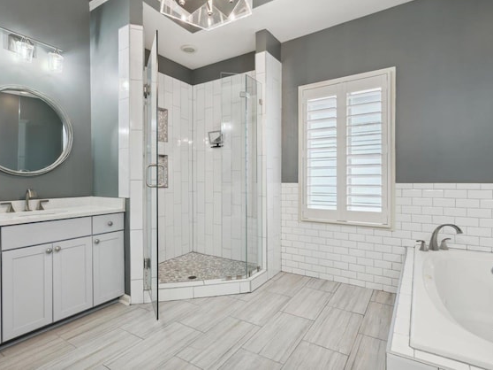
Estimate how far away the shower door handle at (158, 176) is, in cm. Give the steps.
Endpoints: (156, 162), (156, 188)
Physical size ≈ 21.9 cm
Size in the image = 188 − 162 = 26 px
Focal length ≈ 270 px
Depth = focal length × physical size ÷ size in the image = 270 × 21.9 ÷ 26 = 227.4 cm
